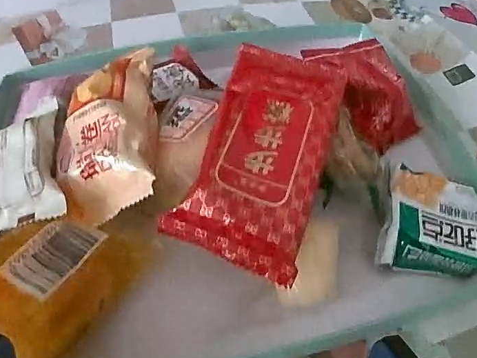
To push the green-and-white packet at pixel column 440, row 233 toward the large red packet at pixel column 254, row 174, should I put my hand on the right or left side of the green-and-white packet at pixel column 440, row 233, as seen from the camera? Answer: right
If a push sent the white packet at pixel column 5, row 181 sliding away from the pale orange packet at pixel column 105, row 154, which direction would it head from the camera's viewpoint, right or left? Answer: left
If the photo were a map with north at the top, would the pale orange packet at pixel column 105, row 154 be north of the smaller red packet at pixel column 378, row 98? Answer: no
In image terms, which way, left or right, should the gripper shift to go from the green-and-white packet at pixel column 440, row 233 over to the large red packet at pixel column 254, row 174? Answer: left
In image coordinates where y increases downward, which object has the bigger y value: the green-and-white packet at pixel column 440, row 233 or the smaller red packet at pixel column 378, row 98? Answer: the green-and-white packet
